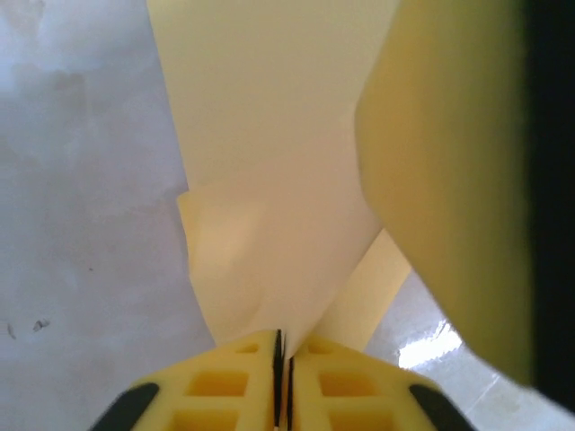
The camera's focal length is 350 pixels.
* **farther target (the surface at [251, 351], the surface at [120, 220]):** surface at [120, 220]
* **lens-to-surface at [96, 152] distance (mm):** 105
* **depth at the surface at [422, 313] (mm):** 100
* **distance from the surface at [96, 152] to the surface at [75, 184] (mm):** 12
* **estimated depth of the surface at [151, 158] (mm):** 104
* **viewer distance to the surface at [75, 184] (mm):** 105
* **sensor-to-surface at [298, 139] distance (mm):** 100
